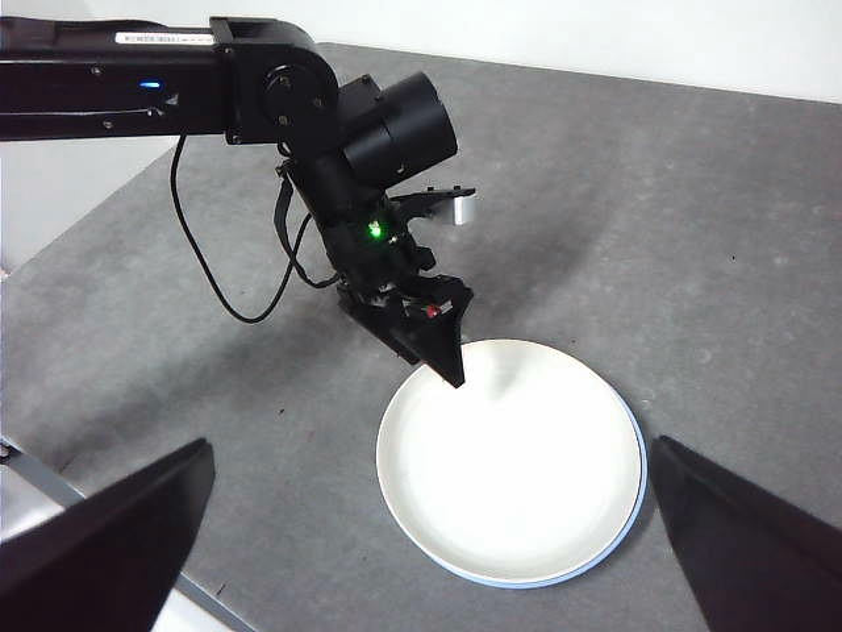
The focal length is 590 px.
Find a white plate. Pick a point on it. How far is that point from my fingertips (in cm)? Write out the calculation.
Where the fingertips would meet: at (436, 456), depth ≈ 12.3 cm
White plate: at (515, 462), depth ≈ 48.3 cm
Forward = object depth - fingertip depth = 48.3 - 12.3 = 36.0 cm
Right of the fingertips ≈ 6.7 cm
Down from the fingertips ≈ 9.2 cm
Distance = sqrt(forward^2 + right^2 + down^2) = sqrt(36.0^2 + 6.7^2 + 9.2^2) = 37.8 cm
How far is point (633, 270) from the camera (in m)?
0.592
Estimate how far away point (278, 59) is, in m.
0.322
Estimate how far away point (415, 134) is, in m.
0.372
